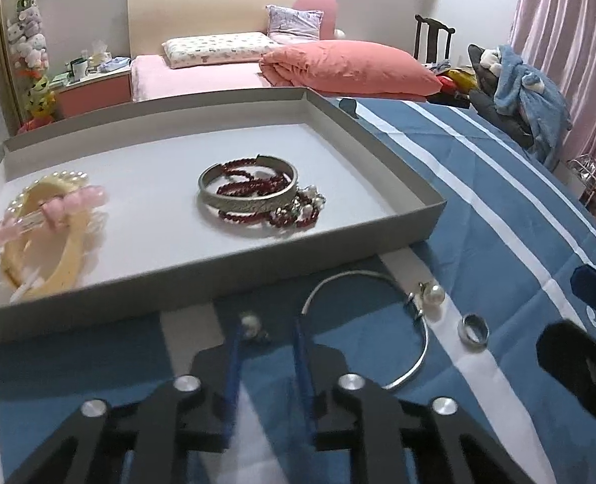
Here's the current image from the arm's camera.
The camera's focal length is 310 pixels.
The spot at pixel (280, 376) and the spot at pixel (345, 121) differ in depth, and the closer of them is the spot at pixel (280, 376).
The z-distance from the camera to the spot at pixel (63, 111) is 1.277 m.
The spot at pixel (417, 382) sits 0.132 m from the camera.
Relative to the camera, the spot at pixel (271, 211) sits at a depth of 0.192 m.
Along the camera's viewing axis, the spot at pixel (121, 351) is 0.120 m out.
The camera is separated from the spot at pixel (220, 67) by 1.411 m.
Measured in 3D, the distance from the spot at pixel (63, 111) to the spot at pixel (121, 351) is 1.895 m.
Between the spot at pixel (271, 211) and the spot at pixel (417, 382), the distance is 0.130 m.
